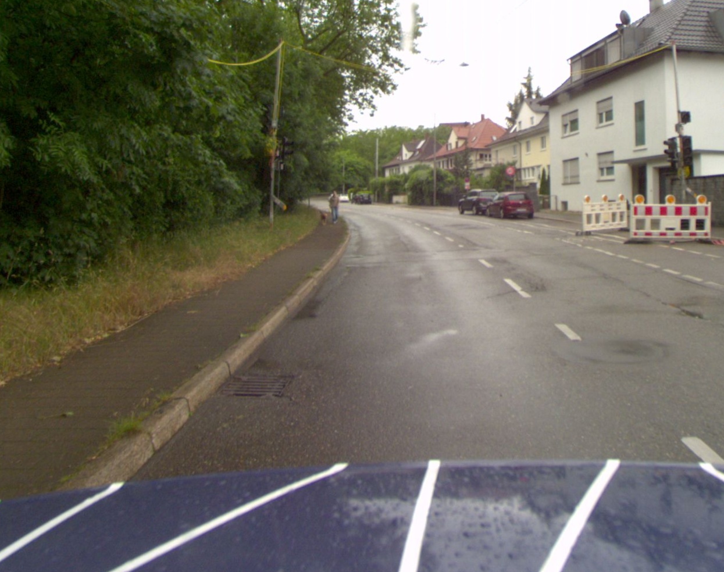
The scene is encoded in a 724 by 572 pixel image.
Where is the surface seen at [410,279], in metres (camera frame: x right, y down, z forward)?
(0.98, -0.14, 10.16)

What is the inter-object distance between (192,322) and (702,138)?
23594 millimetres

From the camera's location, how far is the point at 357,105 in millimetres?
29068

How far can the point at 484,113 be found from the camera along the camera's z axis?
72821 millimetres

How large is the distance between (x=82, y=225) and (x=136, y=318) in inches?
110

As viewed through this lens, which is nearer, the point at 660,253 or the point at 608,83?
the point at 660,253

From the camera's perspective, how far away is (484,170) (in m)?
58.9

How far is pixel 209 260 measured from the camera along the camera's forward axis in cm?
1001

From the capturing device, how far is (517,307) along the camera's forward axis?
24.8 ft

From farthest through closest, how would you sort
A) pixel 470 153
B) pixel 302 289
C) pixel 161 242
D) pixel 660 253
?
pixel 470 153 > pixel 660 253 > pixel 161 242 > pixel 302 289

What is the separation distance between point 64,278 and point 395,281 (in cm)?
509

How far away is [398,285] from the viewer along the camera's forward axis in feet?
31.5

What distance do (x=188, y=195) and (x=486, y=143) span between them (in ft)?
205

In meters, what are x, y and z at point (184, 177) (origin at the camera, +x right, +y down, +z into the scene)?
(-3.39, -2.16, 10.75)

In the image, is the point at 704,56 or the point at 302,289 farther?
the point at 704,56

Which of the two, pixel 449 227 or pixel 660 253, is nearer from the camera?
pixel 660 253

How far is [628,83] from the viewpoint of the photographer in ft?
78.2

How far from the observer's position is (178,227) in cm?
1168

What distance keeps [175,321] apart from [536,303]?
4882mm

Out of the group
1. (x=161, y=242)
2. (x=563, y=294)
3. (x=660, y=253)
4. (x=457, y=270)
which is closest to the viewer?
(x=563, y=294)

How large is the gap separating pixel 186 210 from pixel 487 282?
21.6ft

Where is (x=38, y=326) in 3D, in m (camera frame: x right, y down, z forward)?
(-3.13, 0.34, 5.89)

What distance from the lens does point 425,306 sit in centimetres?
785
